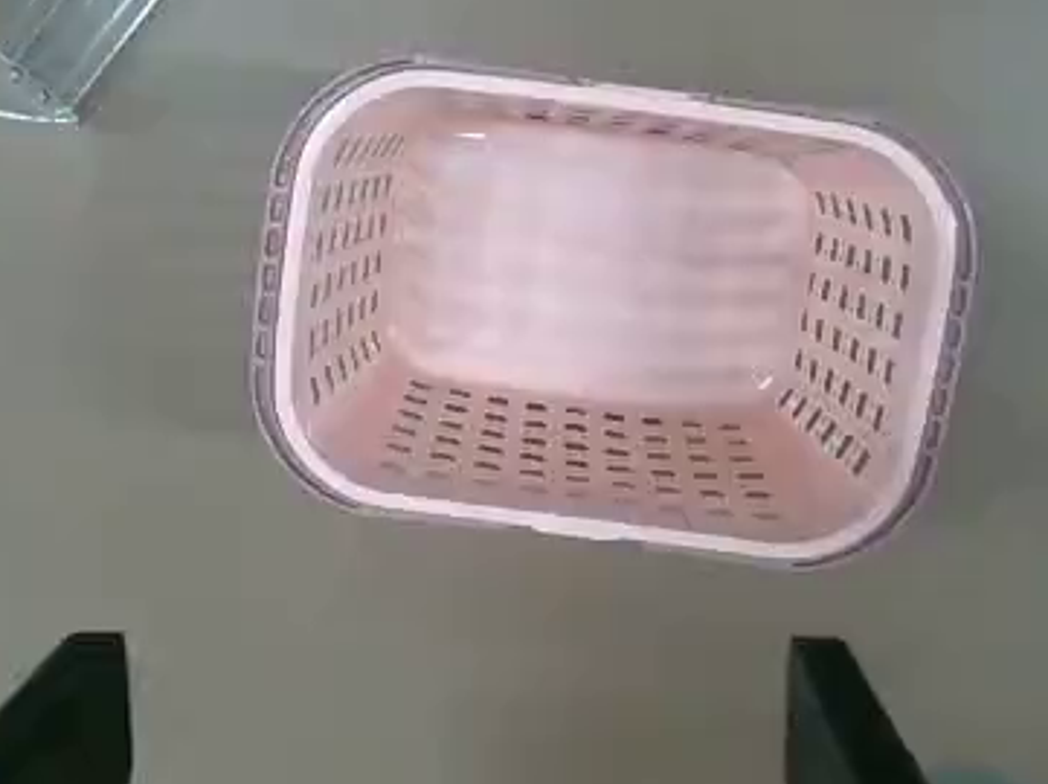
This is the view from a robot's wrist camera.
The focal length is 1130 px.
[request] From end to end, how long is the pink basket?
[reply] Approx. 30.2 cm.
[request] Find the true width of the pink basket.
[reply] Approx. 19.7 cm.
